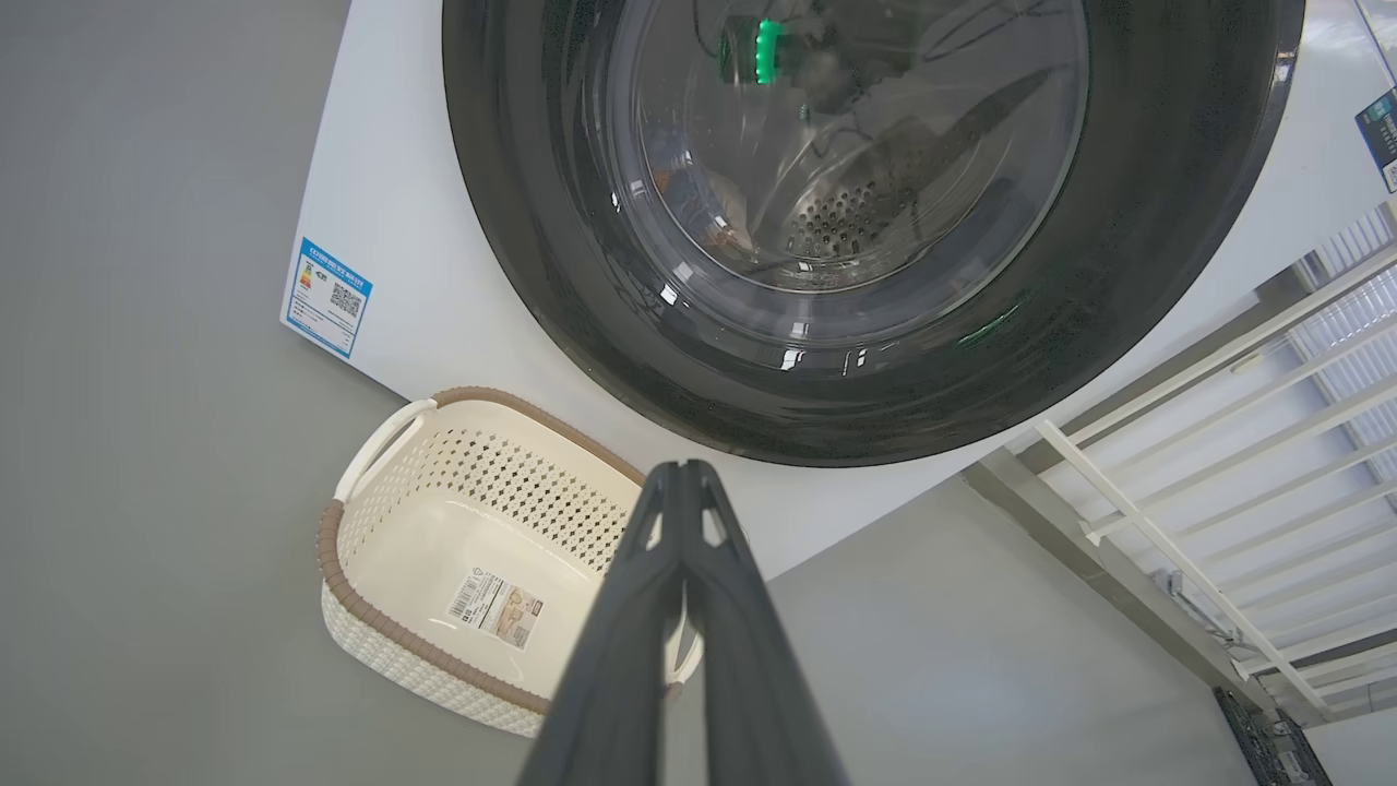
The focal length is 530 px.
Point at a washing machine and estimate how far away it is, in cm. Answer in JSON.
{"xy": [812, 233], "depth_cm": 38.2}
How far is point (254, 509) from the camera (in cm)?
41.1
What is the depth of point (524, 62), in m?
0.302
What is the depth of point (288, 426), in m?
0.463
